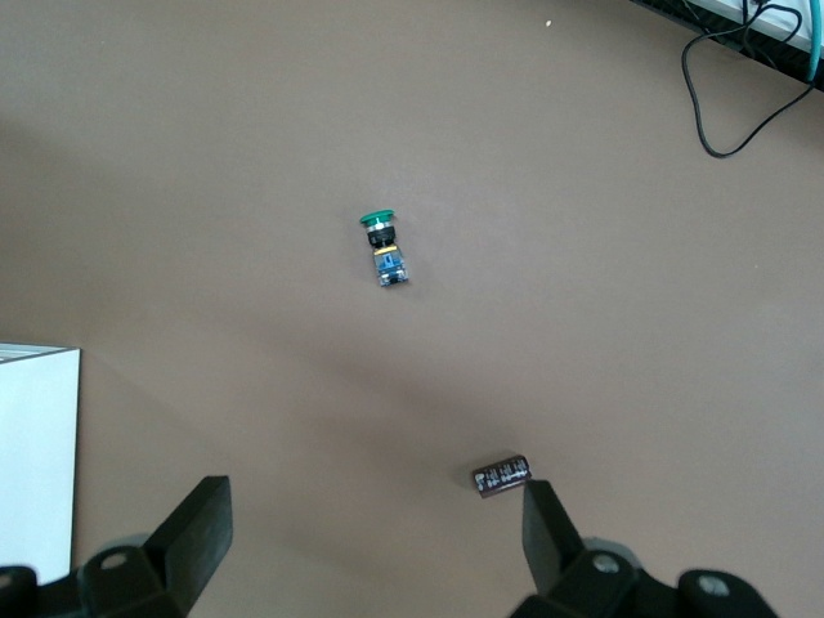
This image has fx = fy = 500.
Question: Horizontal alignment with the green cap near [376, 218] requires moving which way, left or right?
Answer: left

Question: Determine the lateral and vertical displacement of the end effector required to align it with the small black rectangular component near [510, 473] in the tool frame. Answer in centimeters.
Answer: right 11.9 centimeters and down 16.3 centimeters

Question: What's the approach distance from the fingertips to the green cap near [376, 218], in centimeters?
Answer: about 38.1 centimeters

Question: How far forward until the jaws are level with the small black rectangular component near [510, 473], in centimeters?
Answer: about 36.8 centimeters

